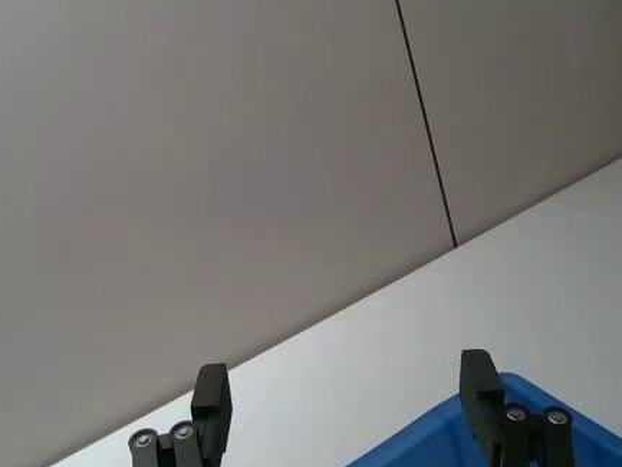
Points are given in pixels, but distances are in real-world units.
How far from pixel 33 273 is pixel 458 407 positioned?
346 mm

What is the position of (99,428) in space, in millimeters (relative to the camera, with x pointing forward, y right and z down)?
(520, -189, 174)

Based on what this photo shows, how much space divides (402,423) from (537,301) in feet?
0.600

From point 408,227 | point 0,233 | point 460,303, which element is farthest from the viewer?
point 408,227

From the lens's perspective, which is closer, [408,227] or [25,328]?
[25,328]

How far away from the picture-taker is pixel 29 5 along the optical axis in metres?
0.423

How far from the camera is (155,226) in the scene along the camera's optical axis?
19.91 inches

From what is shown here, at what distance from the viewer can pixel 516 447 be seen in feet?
0.493

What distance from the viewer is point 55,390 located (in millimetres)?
495

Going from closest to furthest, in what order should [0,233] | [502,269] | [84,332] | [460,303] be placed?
1. [0,233]
2. [84,332]
3. [460,303]
4. [502,269]

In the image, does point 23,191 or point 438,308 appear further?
point 438,308

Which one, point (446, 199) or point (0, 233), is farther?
point (446, 199)

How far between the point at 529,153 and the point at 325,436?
43.5 centimetres

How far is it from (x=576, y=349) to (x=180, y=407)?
34.0 centimetres

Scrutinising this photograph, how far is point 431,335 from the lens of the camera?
520mm

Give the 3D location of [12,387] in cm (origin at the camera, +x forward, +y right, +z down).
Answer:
(47.9, -24.7, 12.7)

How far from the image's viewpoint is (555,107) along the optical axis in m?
0.686

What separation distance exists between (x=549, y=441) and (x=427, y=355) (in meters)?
0.351

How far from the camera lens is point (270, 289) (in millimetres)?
573

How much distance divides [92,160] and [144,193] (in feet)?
0.170

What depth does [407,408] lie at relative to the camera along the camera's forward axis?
1.468 ft

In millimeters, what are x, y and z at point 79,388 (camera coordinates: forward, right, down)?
(505, -201, 135)

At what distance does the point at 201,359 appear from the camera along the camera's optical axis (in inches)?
21.79
